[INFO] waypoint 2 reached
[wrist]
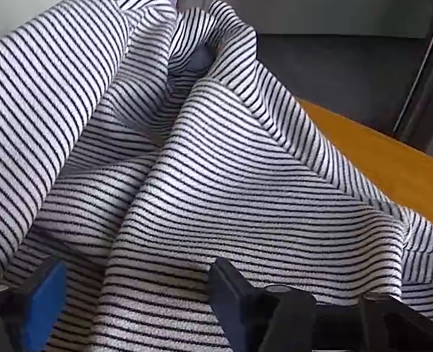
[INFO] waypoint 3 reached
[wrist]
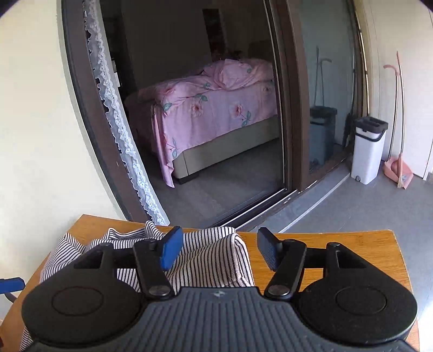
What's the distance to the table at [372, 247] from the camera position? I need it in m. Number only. 0.18
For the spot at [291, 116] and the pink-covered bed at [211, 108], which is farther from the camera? pink-covered bed at [211, 108]
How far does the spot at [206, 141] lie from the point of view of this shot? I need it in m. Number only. 1.30
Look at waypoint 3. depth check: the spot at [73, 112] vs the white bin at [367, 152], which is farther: white bin at [367, 152]
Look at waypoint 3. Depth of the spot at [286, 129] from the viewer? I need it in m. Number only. 0.88
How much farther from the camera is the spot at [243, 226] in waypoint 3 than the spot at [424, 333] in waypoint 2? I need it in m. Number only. 0.86
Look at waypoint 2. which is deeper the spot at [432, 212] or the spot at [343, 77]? spot at [343, 77]
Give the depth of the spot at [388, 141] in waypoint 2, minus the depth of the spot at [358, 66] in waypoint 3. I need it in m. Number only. -0.73
